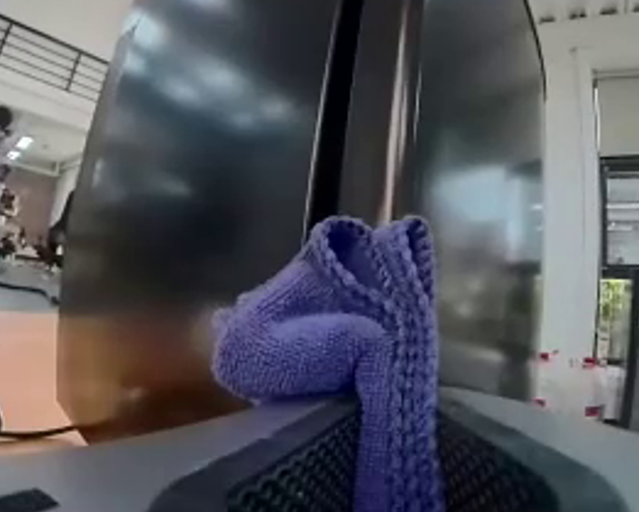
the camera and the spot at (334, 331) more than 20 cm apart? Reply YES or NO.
NO

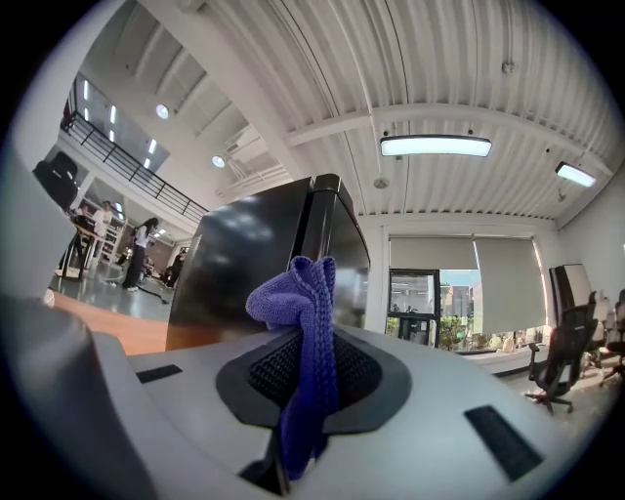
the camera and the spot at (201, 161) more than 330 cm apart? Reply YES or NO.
YES

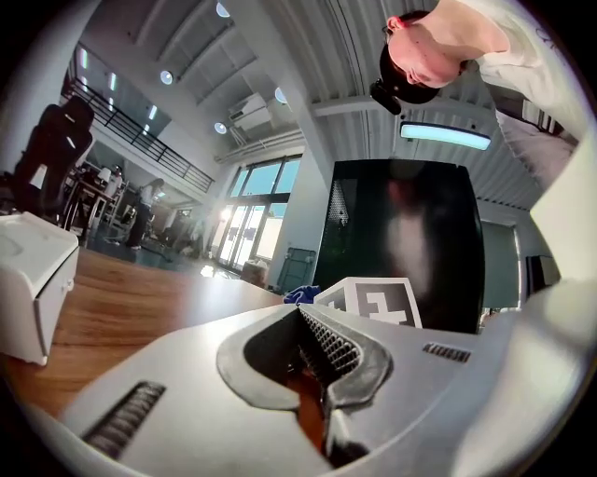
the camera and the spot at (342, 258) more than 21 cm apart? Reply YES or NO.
YES

